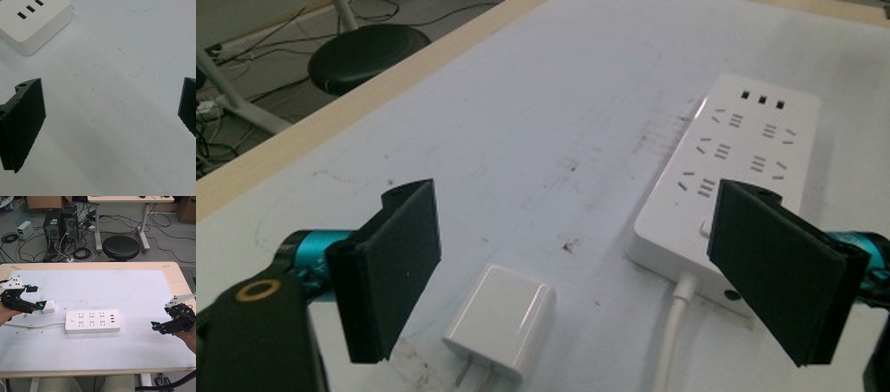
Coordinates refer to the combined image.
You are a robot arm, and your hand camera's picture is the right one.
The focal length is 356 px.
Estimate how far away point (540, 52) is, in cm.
43.2
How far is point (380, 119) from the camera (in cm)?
35.2
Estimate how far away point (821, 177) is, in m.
0.28
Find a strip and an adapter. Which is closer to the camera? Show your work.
Strip: at (733, 170), depth ≈ 24.8 cm
Adapter: at (499, 319), depth ≈ 18.7 cm
Depths: 18.7 < 24.8
Answer: adapter
